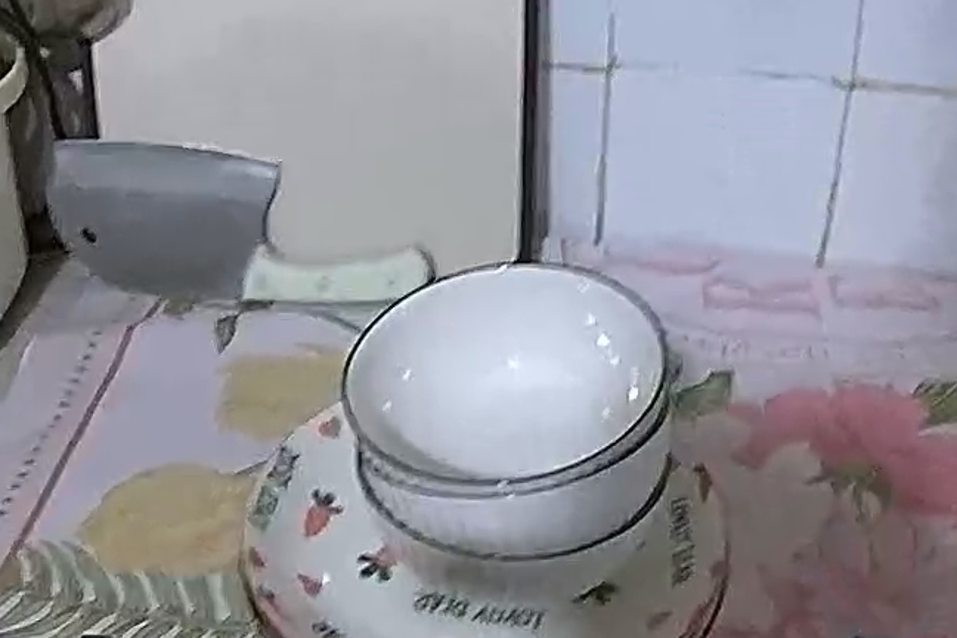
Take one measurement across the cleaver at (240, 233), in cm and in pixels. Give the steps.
Actual span ≈ 8.8 cm
Endpoints: (234, 300), (247, 157)
Span in pixels = √((247 − 234)² + (300 − 157)²) = 144 px
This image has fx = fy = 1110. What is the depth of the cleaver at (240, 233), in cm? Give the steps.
Distance = focal length × actual span ÷ span in pixels = 1110 × 8.8 ÷ 144 = 67.8 cm
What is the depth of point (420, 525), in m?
0.385
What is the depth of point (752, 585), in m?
0.479
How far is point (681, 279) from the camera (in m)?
0.687
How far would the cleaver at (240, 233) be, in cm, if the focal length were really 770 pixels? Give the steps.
Distance = focal length × actual span ÷ span in pixels = 770 × 8.8 ÷ 144 = 47.1 cm
